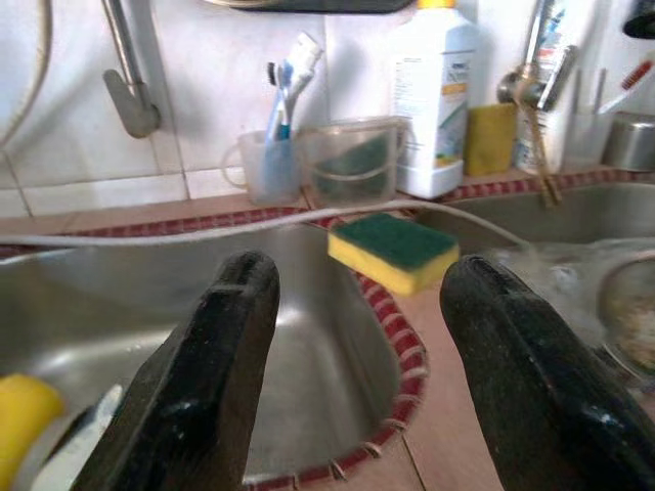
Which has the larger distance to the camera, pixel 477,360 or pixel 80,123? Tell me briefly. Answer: Pixel 80,123 lies farther out.
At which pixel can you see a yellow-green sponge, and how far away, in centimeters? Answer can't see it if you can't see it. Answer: 391,251, 34 centimetres
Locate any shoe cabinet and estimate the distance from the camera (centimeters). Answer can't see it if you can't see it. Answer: can't see it
